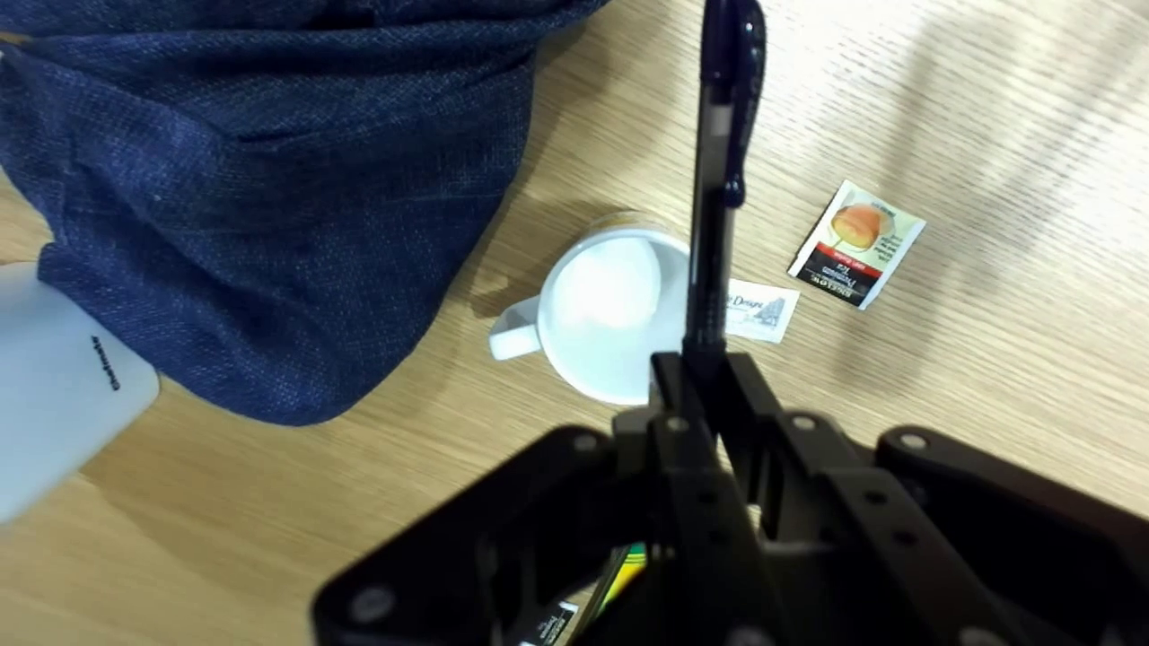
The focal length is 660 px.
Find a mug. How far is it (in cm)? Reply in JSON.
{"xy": [604, 317], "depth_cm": 39.6}
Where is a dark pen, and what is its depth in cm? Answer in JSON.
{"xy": [728, 160], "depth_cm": 14.2}
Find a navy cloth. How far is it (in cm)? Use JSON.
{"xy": [261, 149], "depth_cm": 32.6}
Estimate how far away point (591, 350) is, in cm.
36.8
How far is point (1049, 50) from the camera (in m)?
0.359
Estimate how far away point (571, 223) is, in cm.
40.9
